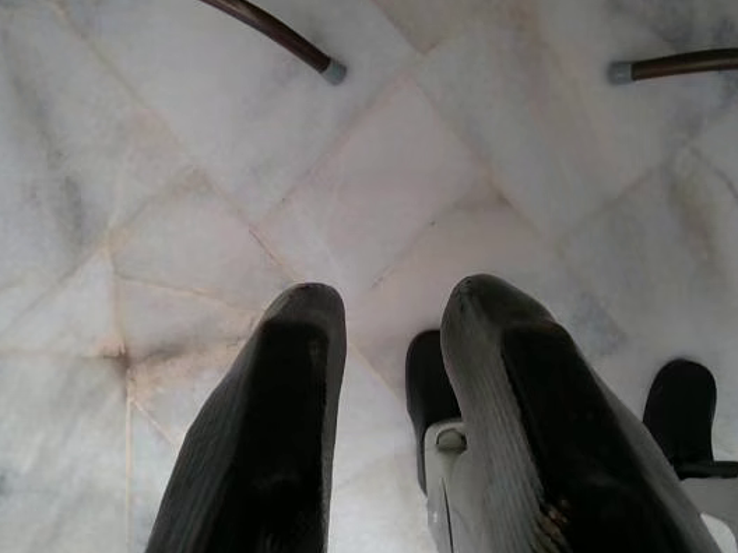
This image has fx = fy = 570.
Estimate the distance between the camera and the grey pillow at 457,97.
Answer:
Not found.
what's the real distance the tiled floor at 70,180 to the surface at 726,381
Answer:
794 millimetres.
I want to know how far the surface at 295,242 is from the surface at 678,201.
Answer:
443 millimetres.
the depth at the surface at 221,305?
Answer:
652 millimetres.
